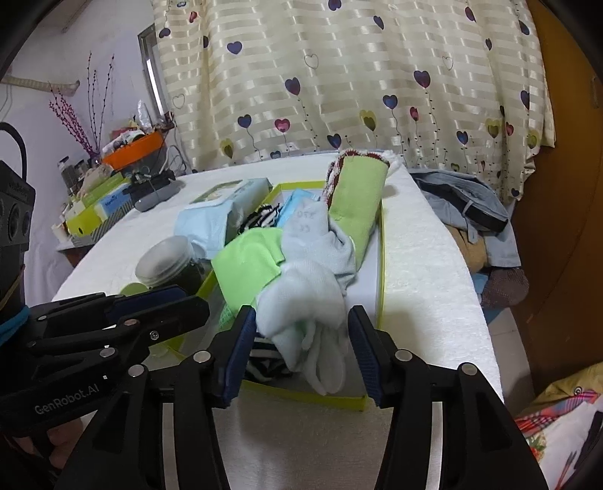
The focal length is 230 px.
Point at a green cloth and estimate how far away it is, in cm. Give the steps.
Location: (248, 262)
Endpoints: (222, 291), (282, 231)
Size in pixels = sqrt((282 - 222)^2 + (291 - 231)^2) = 85 px
True size: about 7.1 cm
Depth = focal length * true size / size in pixels = 230 * 7.1 / 85 = 19.2 cm
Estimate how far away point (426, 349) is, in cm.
14.5
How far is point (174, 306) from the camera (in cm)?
10.9
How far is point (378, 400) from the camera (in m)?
0.065
